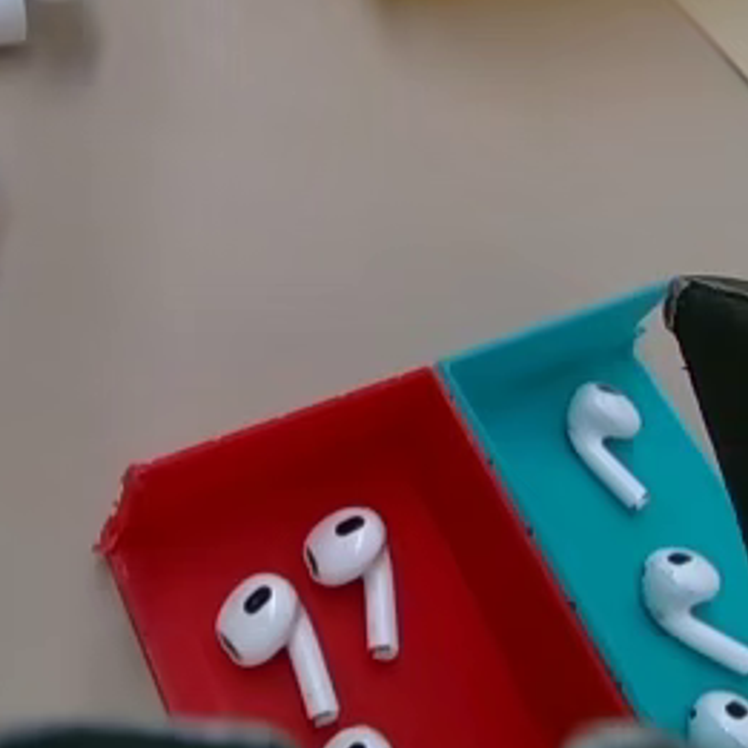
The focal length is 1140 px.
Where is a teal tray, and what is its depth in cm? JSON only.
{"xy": [511, 388], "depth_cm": 26.0}
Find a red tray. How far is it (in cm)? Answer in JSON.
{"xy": [500, 674], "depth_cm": 22.8}
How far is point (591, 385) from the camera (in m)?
0.267
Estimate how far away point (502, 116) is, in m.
0.329
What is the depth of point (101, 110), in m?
0.300
